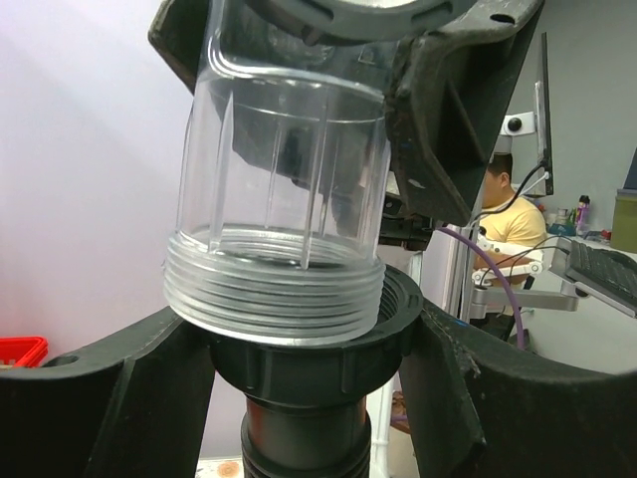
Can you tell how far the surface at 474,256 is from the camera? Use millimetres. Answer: 740mm
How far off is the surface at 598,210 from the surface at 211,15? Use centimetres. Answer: 310cm
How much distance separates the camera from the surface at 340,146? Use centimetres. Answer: 8cm
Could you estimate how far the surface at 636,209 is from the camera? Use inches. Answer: 82in
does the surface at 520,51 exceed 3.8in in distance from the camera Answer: yes
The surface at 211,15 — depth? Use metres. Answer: 0.09m
